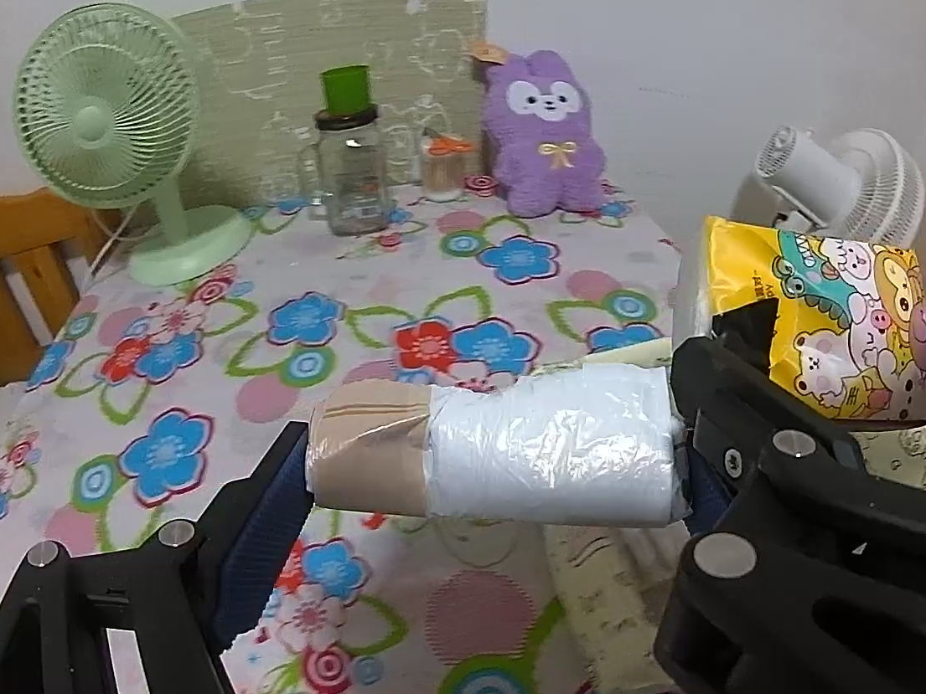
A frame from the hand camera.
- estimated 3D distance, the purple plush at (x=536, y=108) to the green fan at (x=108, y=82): 470mm
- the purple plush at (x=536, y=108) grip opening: 119mm
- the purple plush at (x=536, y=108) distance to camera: 587mm
